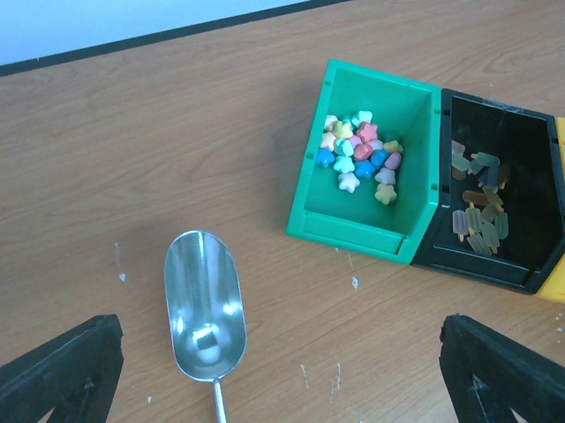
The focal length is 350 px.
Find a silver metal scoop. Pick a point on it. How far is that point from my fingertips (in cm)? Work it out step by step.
Where the fingertips would meet: at (281, 337), depth ≈ 9.5 cm
Silver metal scoop: at (207, 321), depth ≈ 28.8 cm
Ahead = object depth - fingertip depth = 28.8 - 9.5 = 19.3 cm
Right of the fingertips ≈ -6.1 cm
Down from the fingertips ≈ 5.6 cm
Total distance = √(ahead² + right² + down²) = √(19.3² + (-6.1)² + 5.6²) = 21.0 cm
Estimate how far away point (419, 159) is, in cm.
33.4
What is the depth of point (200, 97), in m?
0.415
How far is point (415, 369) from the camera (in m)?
0.309
